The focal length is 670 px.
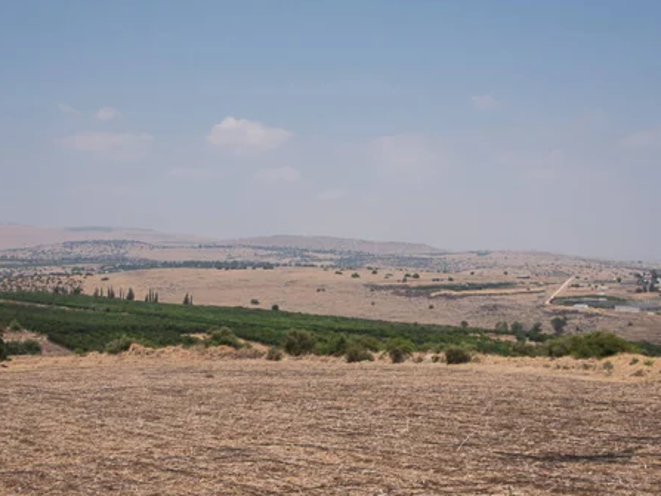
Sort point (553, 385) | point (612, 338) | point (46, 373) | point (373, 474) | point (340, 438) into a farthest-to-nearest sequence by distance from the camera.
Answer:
point (612, 338) → point (46, 373) → point (553, 385) → point (340, 438) → point (373, 474)

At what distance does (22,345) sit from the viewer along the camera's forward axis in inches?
2163

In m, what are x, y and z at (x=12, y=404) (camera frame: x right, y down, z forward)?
(-10.09, 4.98, 21.05)

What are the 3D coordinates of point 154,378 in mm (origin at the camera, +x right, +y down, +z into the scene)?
(-7380, 5469, 27935)

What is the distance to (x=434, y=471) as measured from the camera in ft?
41.3

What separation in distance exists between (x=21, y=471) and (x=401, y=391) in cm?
1332

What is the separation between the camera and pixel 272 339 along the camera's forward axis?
2356 inches

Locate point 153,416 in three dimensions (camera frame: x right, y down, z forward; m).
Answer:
(-5.00, 4.76, 18.78)

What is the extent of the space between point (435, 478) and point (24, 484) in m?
7.43

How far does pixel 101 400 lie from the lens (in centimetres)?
2190

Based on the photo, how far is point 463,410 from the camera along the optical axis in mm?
19209

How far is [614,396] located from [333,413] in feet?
30.9

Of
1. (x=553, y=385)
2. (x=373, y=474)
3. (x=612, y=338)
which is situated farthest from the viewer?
(x=612, y=338)

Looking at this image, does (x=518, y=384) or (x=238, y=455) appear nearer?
(x=238, y=455)

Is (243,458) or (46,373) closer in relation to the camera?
(243,458)

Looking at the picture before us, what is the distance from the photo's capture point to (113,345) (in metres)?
40.2

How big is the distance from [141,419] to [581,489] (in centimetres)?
1177

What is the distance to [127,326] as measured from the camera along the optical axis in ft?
235

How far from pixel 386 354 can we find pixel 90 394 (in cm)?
1936

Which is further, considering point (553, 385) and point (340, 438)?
point (553, 385)

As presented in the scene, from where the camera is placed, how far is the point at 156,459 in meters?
13.7

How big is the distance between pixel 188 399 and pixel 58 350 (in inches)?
1655

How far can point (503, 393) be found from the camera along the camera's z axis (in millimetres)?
22371
